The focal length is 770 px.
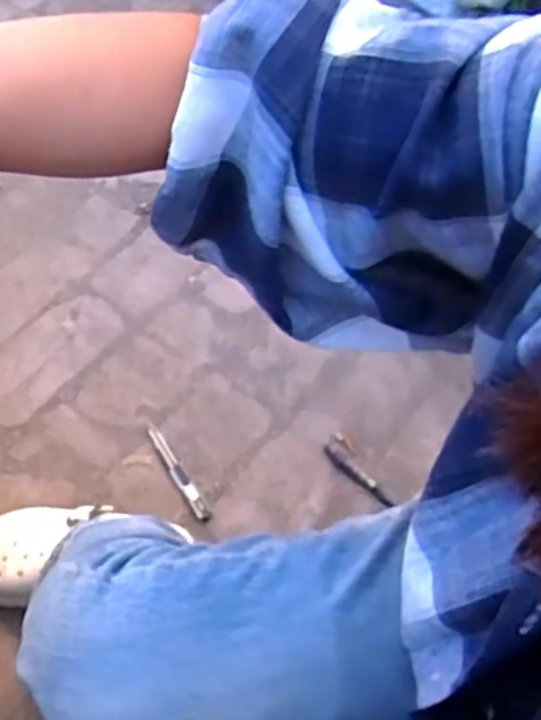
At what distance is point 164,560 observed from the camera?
0.497 metres

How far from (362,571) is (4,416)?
638 millimetres

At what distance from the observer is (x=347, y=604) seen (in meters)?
0.503

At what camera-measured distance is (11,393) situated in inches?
40.28

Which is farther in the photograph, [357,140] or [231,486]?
[231,486]

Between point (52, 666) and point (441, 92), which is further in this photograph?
point (52, 666)

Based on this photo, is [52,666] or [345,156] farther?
[52,666]

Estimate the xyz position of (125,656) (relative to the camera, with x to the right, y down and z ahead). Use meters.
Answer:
(-0.081, 0.164, 0.445)

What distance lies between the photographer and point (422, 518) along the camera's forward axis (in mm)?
347

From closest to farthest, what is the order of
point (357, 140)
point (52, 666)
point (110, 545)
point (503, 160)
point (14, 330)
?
point (503, 160) < point (357, 140) < point (52, 666) < point (110, 545) < point (14, 330)

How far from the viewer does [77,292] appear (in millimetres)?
1117

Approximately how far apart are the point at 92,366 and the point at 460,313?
0.731 meters

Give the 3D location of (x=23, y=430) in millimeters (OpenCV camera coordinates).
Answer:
(-320, 90, 998)

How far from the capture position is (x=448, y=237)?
32.0cm

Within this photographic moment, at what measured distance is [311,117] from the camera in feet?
1.059

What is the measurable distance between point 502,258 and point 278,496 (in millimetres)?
712

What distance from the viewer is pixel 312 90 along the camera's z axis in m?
0.315

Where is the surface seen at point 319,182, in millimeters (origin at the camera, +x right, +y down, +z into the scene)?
(22, -79, 337)

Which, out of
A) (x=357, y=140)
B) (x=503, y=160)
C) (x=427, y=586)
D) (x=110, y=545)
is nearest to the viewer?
(x=503, y=160)

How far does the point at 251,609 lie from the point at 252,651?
0.022 meters

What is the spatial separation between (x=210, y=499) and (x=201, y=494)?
0.014m

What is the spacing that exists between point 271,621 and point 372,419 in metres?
0.592

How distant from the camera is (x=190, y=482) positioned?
3.225 feet
